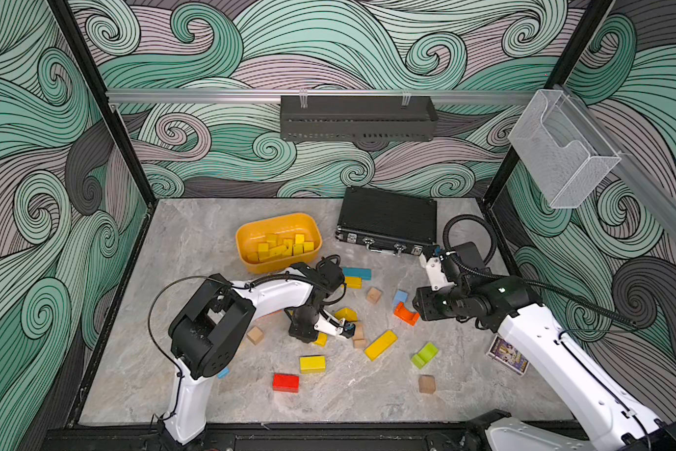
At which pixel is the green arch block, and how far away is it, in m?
(423, 357), 0.867 m
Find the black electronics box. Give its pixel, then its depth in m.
(364, 212), 1.153 m
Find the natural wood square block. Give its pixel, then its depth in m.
(373, 295), 0.973 m
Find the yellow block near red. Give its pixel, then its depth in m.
(307, 364), 0.848 m
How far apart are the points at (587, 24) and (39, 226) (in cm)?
130.2
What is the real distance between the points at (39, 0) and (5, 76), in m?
0.22
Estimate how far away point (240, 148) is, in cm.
112.8
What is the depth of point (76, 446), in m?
0.76
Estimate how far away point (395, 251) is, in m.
1.06
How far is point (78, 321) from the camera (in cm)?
89.1
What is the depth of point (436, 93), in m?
0.97
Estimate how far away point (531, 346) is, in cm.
48.8
